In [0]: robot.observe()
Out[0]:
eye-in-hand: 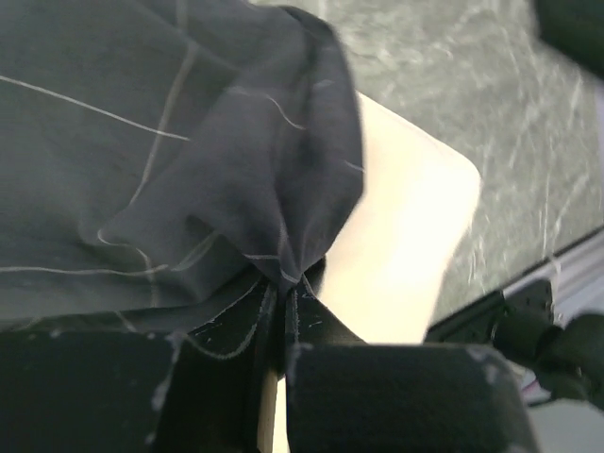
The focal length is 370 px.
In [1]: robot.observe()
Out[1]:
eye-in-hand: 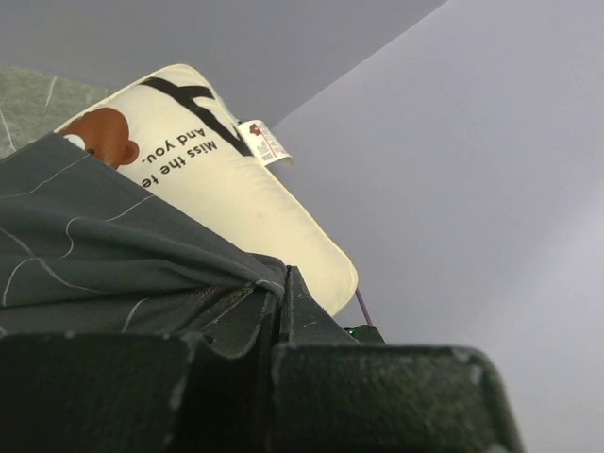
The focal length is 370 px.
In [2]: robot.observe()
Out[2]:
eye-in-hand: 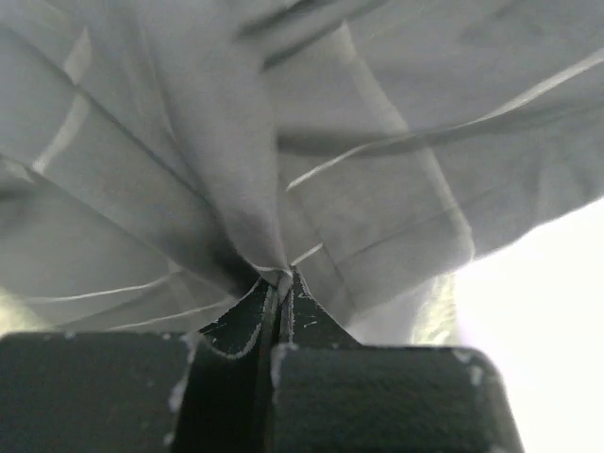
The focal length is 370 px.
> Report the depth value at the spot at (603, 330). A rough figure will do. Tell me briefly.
I'd estimate 50 centimeters.
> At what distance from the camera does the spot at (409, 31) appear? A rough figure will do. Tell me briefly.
Looks like 17 centimeters.
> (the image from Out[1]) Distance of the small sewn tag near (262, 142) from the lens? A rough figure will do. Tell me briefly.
The camera is 36 centimeters from the small sewn tag near (262, 142).
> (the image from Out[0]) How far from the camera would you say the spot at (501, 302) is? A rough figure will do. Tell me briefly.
Around 46 centimeters.
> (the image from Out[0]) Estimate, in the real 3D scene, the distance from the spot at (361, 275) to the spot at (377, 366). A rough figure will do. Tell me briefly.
Around 23 centimeters, point to point.
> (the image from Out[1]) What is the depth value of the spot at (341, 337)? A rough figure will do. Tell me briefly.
I'd estimate 8 centimeters.
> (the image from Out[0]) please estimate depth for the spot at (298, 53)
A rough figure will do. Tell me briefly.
22 centimeters or so.
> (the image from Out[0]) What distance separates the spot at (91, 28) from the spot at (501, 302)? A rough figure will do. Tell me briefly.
Roughly 49 centimeters in a straight line.
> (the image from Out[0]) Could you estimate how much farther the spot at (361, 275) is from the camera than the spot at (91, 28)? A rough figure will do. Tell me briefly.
Estimated 5 centimeters.
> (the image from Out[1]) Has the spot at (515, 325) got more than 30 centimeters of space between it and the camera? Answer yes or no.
Yes.
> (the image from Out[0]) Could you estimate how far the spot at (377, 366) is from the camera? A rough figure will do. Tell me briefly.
The depth is 3 centimeters.
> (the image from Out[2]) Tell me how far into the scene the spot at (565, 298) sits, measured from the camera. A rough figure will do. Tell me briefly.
It's about 54 centimeters away.
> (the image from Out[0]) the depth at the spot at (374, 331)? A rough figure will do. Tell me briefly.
The depth is 26 centimeters.
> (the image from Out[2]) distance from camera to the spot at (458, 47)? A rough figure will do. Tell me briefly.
I'd estimate 17 centimeters.
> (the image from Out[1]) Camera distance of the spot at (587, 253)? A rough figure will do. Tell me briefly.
I'd estimate 57 centimeters.
